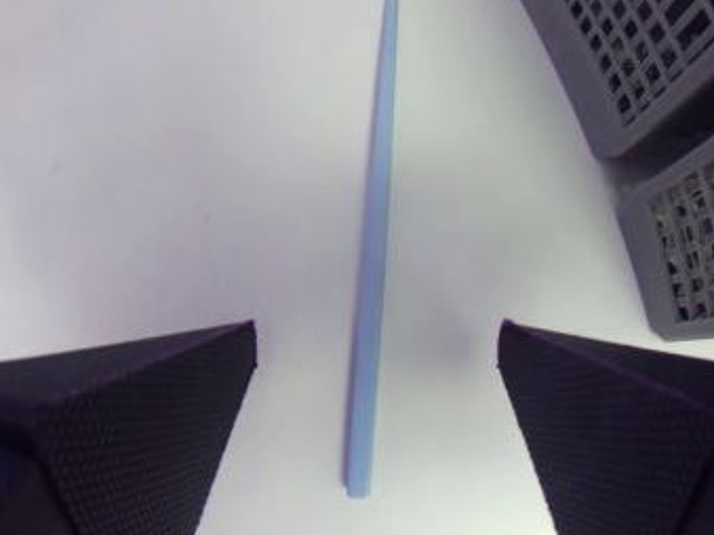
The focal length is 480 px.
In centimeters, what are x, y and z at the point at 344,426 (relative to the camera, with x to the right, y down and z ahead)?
(-0.4, 4.5, 12.9)

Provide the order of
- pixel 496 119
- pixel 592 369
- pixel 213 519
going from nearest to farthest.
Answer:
pixel 592 369, pixel 213 519, pixel 496 119

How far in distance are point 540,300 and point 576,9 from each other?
0.093 metres

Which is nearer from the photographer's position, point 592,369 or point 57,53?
point 592,369

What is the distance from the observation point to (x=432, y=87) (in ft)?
0.479

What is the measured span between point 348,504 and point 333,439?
2.0 cm

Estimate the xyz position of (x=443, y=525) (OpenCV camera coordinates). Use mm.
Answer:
(24, 76, 124)

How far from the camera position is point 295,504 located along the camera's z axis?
12.5 centimetres

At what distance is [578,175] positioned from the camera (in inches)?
5.55

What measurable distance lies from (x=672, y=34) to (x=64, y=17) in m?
0.217

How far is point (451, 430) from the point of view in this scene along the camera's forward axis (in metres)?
0.128

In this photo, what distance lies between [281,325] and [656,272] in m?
0.111

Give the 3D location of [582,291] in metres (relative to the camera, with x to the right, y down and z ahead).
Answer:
(0.068, 0.009, 0.135)

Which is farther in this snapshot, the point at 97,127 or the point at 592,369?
the point at 97,127

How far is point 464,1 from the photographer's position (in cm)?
15.3

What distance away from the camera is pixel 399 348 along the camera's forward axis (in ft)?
0.434

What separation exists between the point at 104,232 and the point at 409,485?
119 millimetres

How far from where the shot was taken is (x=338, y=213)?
139mm

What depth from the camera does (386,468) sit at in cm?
12.7

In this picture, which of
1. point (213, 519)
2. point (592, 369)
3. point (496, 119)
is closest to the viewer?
point (592, 369)

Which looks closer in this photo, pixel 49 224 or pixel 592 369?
pixel 592 369

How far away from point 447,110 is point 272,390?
100 mm

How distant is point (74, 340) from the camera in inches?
5.20
